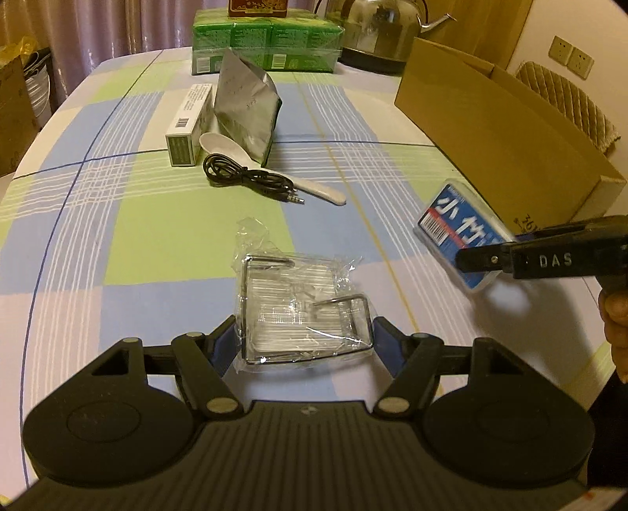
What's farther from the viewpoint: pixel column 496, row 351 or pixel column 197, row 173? pixel column 197, row 173
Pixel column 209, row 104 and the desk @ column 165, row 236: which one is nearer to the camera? the desk @ column 165, row 236
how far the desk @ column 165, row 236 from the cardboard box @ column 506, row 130 around 355 mm
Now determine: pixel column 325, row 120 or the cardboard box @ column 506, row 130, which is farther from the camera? pixel column 325, row 120
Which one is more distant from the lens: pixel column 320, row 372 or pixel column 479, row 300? pixel column 479, row 300
